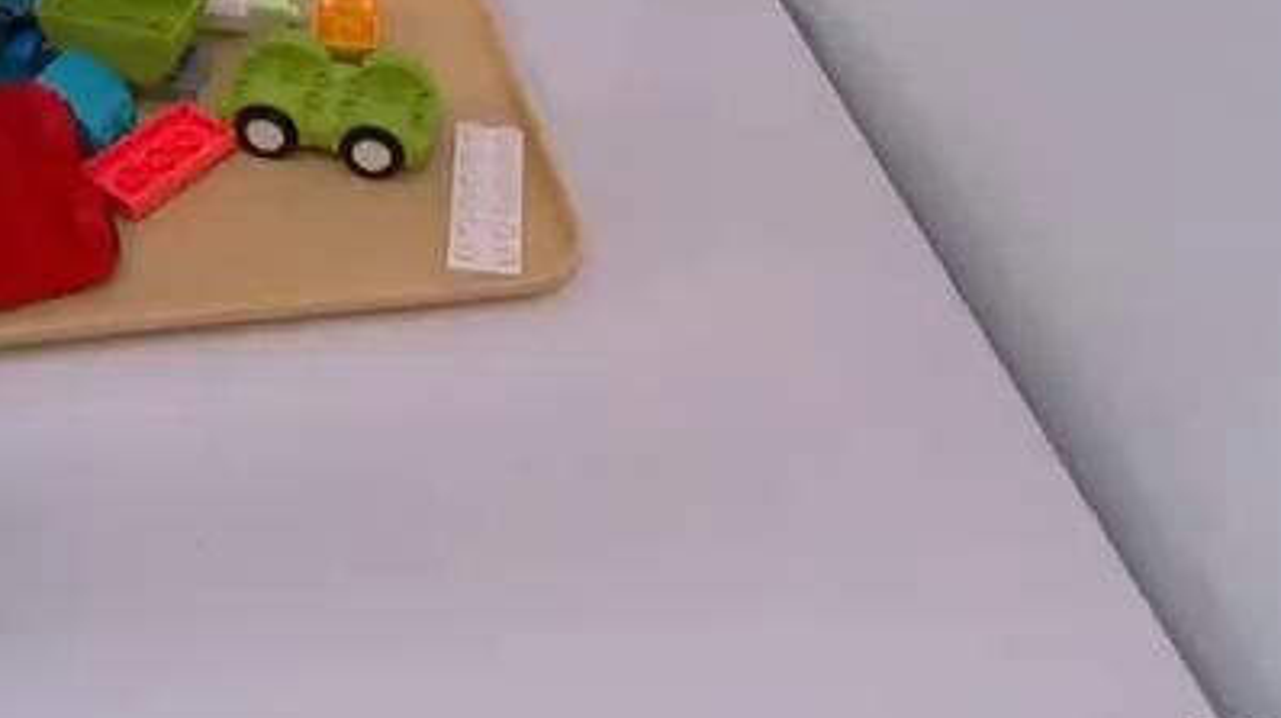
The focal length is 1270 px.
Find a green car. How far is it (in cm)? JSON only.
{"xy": [374, 114], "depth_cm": 56.3}
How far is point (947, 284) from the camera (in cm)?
59.4
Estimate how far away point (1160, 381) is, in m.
0.509
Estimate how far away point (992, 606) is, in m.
0.475
